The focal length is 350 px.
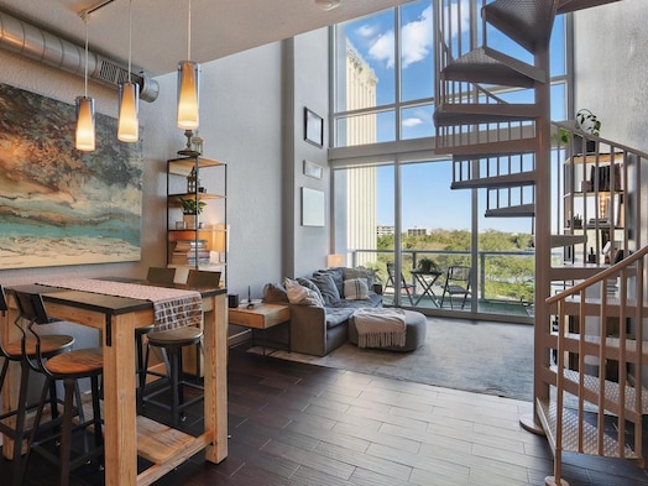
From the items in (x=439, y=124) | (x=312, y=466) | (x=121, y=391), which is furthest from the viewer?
(x=439, y=124)

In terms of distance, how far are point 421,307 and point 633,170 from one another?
3.49 meters

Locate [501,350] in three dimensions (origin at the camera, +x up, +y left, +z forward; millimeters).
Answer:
(-1236, -2019, 4222)

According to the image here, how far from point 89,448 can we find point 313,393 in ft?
5.27

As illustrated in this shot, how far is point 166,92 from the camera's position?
3244 millimetres

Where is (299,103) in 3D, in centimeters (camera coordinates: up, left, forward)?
(219, 39, 555)

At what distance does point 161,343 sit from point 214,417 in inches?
23.7

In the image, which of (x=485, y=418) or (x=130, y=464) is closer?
(x=130, y=464)

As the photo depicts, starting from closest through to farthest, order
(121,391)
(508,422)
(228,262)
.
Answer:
1. (121,391)
2. (508,422)
3. (228,262)

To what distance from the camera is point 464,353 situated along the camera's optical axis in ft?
13.5

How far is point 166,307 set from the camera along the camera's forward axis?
1676 mm

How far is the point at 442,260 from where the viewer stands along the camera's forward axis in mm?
6112

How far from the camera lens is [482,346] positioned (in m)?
4.36

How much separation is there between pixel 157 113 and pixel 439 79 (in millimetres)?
2642

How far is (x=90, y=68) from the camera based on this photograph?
7.80 feet

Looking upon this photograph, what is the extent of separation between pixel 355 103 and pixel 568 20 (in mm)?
3306

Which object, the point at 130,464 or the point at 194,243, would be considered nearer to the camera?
the point at 130,464

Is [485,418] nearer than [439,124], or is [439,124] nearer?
[485,418]

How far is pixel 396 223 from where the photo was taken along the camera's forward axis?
634 cm

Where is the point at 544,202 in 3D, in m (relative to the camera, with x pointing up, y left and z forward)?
(0.29, -1.58, 2.67)

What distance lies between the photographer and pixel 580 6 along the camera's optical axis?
2.71 meters

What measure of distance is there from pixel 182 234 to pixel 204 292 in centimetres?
156

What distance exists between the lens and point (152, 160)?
3.17 metres
